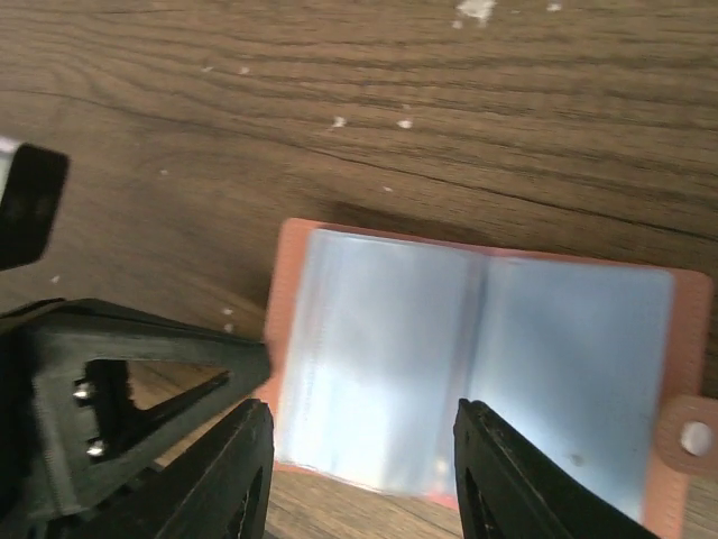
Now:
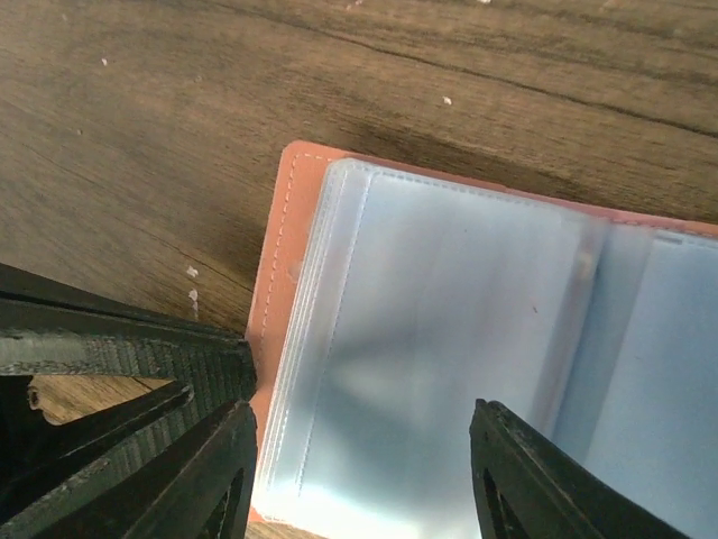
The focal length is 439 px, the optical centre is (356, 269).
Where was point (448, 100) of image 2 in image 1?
[387, 189]
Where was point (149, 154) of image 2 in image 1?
[196, 232]
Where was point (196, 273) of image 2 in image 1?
[230, 312]
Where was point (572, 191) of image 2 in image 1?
[466, 241]
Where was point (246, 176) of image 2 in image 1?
[262, 244]
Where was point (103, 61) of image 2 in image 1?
[163, 172]
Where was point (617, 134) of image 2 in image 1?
[489, 205]
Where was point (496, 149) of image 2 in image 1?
[418, 218]
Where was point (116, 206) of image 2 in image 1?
[173, 269]
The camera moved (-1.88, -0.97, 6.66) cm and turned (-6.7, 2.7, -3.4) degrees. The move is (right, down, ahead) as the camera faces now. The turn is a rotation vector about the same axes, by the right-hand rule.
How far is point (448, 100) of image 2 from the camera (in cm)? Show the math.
In image 1: (387, 189)
Lens distortion: small
Without the rotation = (387, 189) rotated by (6.7, -2.7, 3.4) degrees = (373, 136)
Disparity in x = 373 - 448 = -75 px
Pixels from centre = 373 - 356 = 17 px
Depth = (focal length * move right - pixels from centre * move ahead) / disparity = (439 * (-1.88) - 17 * 6.66) / (-75) = (-825.32 - 113.22) / (-75) = -938.54 / (-75) = 12.5 cm
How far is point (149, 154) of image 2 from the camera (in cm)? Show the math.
In image 1: (196, 232)
Lens distortion: small
Without the rotation = (196, 232) rotated by (6.7, -2.7, 3.4) degrees = (173, 168)
Disparity in x = 173 - 149 = 24 px
Pixels from centre = 173 - 356 = -183 px
Depth = (focal length * move right - pixels from centre * move ahead) / disparity = (439 * (-1.88) - (-183) * 6.66) / 24 = (-825.32 - (-1218.78)) / 24 = 393.46 / 24 = 16.4 cm
